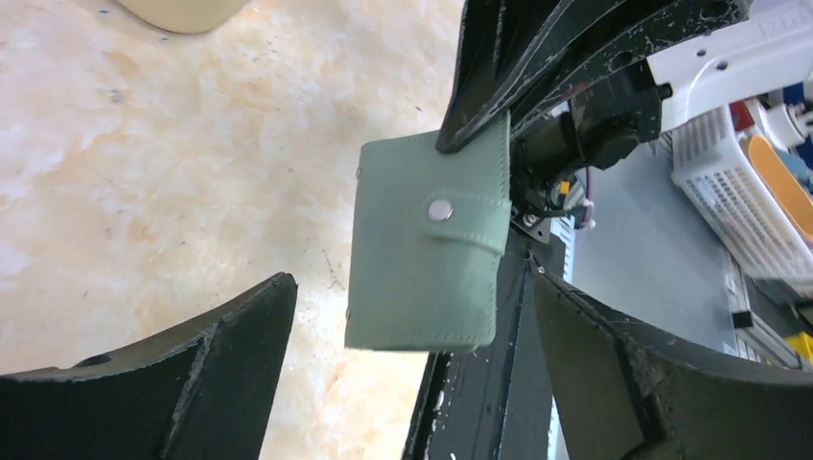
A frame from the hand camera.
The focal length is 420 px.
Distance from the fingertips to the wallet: 3.9 cm.
